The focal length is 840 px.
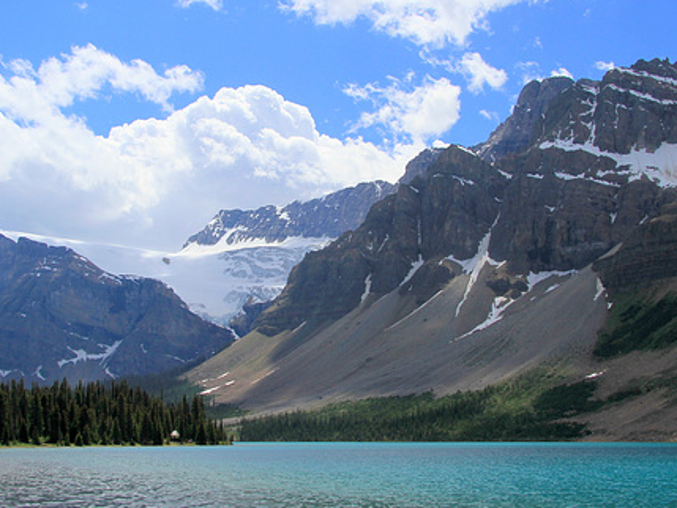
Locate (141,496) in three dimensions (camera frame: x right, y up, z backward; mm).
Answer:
(-16100, -19725, -69023)

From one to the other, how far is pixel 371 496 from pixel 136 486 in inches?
916

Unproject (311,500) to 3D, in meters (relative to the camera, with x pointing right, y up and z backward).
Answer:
(-2.12, -19.26, -66.51)

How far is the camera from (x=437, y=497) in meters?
69.7

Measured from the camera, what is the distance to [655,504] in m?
64.5

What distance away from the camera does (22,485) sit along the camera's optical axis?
77.9 meters

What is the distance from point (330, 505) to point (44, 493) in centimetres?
2490

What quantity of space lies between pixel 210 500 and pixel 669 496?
37.6 metres

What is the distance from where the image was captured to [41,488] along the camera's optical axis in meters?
75.0

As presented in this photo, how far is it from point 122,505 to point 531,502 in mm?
30668

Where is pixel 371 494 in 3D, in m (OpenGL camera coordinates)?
(2.81, -20.57, -73.01)

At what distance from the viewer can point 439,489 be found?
78.4 m

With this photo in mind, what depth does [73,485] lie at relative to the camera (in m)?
79.7

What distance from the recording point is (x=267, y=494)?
7245 cm

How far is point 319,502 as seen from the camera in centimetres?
6527

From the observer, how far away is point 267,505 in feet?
204
